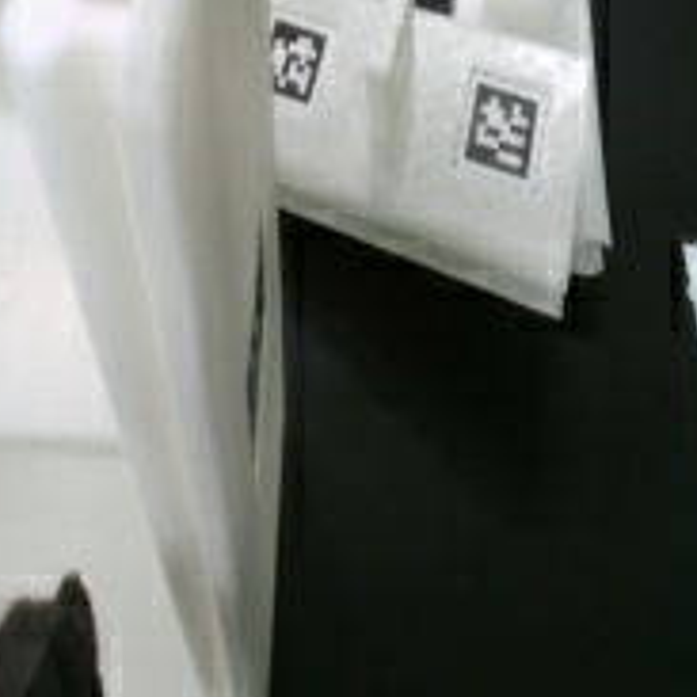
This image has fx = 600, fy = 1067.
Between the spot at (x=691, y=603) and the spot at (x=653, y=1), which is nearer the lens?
The spot at (x=691, y=603).
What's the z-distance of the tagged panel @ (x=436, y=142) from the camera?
About 19.5 centimeters.
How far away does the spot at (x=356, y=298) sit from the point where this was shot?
About 20.0 centimeters.
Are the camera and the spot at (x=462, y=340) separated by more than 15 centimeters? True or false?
True.
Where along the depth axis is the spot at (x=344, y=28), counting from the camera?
About 21.5 centimeters.
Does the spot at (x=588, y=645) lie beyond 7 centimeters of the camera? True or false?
True.
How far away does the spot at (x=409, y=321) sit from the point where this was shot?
About 19.9 centimeters.
